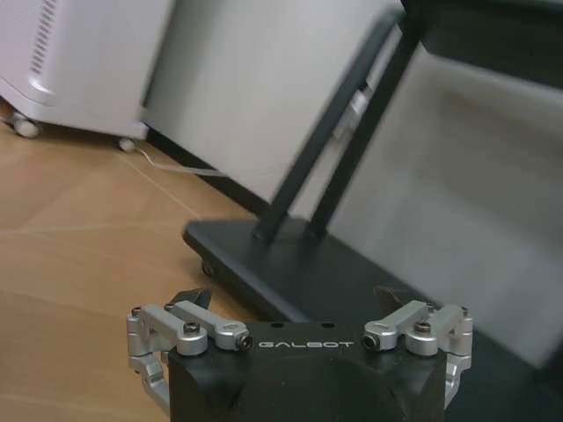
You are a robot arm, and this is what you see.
distance from camera to point column 244, row 101	1.083 metres
nearer of point column 113, row 99 and point column 470, row 214	point column 470, row 214
spatial distance point column 113, row 99 to point column 381, row 62	0.739 metres
depth reading for point column 377, row 26	0.614 metres
point column 377, row 26 to point column 244, row 101 straight line	0.547 metres
spatial distance point column 351, row 141 to point column 197, row 184	0.550 metres
more distant of point column 197, row 184 / point column 351, row 141	point column 197, row 184
depth reading for point column 381, row 62	0.843 metres
